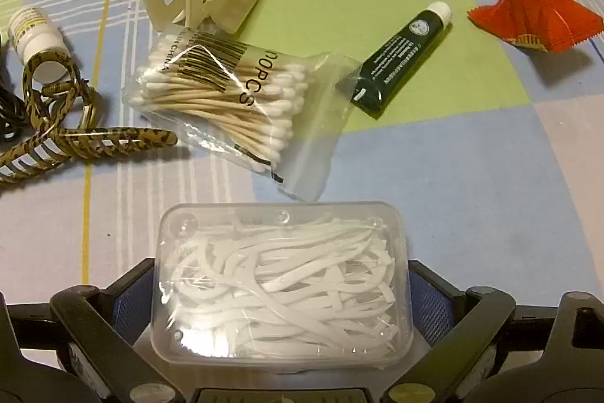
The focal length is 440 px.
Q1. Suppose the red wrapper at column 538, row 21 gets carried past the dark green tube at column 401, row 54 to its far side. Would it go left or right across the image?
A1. left

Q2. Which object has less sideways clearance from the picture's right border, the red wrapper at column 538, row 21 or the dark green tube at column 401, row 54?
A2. the red wrapper

